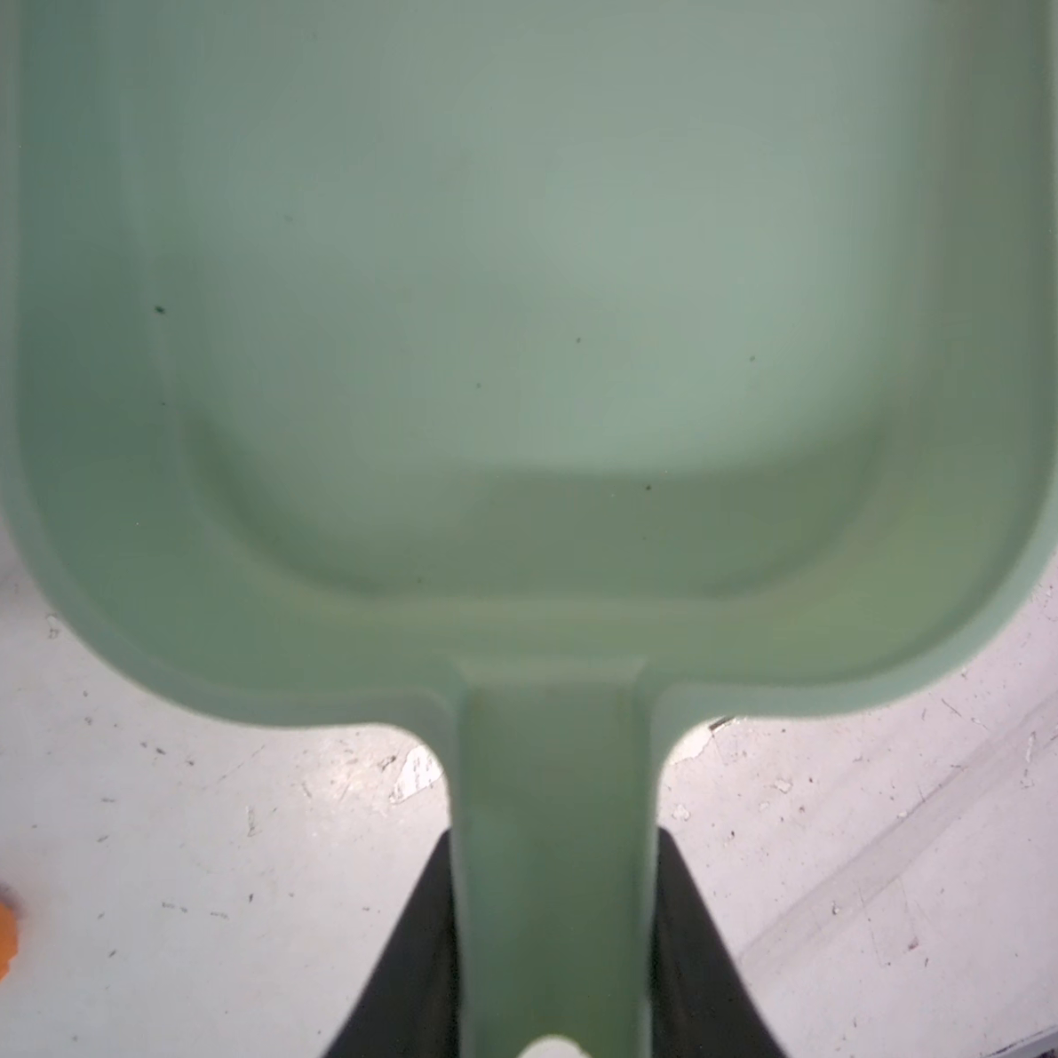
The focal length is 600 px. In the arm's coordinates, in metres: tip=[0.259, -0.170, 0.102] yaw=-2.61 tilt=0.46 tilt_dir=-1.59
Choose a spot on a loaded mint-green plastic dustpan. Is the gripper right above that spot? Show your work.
Loaded mint-green plastic dustpan: at (535, 342)
Where the gripper would land: (554, 872)
Offset right in the image ~ 0.000 m
Offset up in the image ~ 0.079 m
Image right, in the arm's axes = (cos(yaw), sin(yaw)) = (cos(-2.61), sin(-2.61)) = (-0.862, -0.507)
Image up, in the arm's axes = (-sin(yaw), cos(yaw)) = (0.507, -0.862)
Move = offset right * image right + offset up * image up = 0.000 * (-0.862, -0.507) + 0.079 * (0.507, -0.862) = (0.040, -0.068) m
Target = tip + move = (0.259, -0.170) + (0.040, -0.068) = (0.299, -0.238) m
Length of the move = sqrt(0.040**2 + (-0.068)**2) = 0.079 m
Lined up (within 0.02 m)? 0.079 >= 0.02, so no
